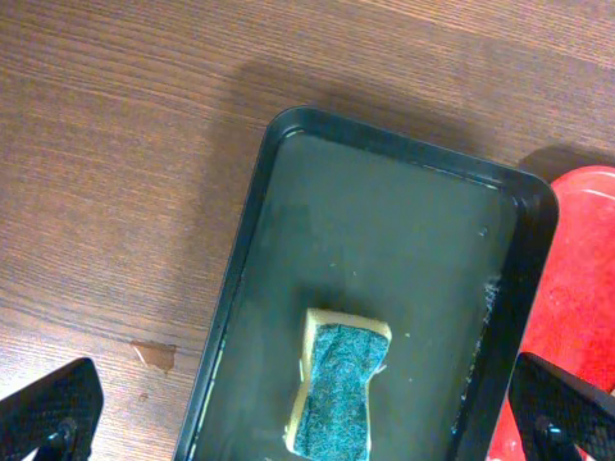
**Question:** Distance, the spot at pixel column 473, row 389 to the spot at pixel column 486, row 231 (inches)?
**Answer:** Around 4.4 inches.

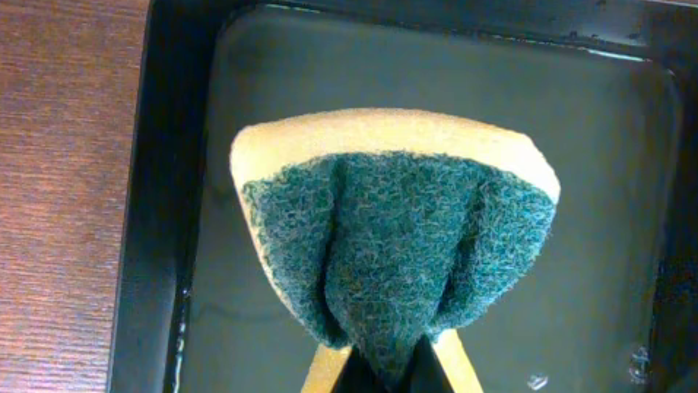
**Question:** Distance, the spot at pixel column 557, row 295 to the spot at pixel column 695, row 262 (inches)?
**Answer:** Around 1.9 inches.

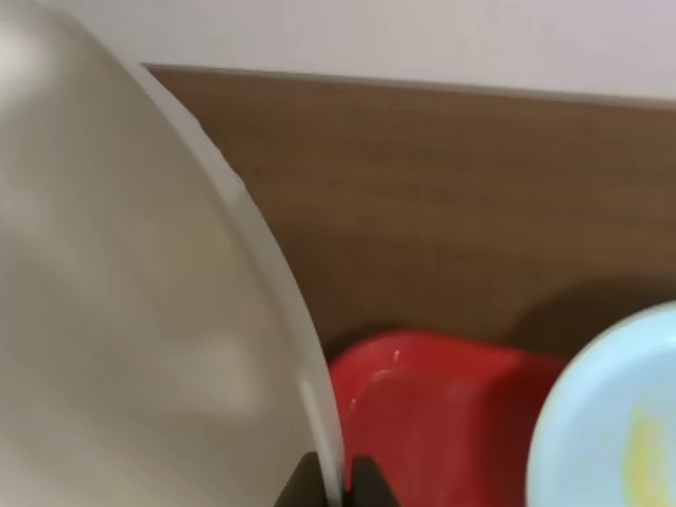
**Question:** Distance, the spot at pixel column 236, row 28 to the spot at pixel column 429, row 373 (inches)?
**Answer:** Around 12.1 inches.

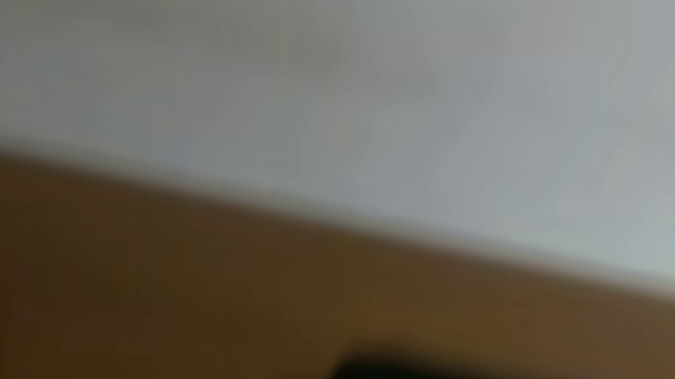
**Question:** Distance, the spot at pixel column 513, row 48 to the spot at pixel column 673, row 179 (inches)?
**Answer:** Around 6.2 inches.

